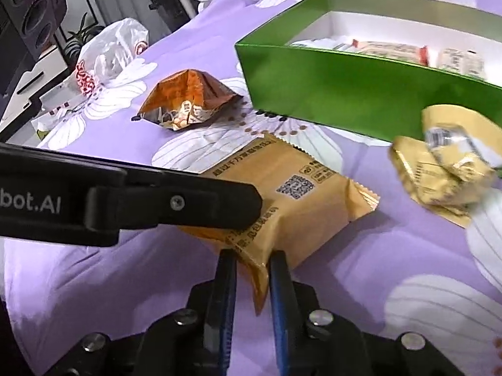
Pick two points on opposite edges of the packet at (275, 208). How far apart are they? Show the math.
Physical size ≈ 6.5 cm
Edges: (229, 156), (314, 251)
Apparent size = √((314 - 229)² + (251 - 156)²) = 127 px
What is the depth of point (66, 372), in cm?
5.0
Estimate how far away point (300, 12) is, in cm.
29.7
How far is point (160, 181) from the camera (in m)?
0.089
